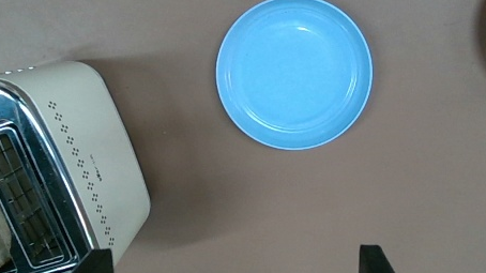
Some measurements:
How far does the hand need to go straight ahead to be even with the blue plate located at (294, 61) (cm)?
38 centimeters
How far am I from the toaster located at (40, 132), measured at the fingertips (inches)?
12 inches
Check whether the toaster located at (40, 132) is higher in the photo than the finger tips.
yes
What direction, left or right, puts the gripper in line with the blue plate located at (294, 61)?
right
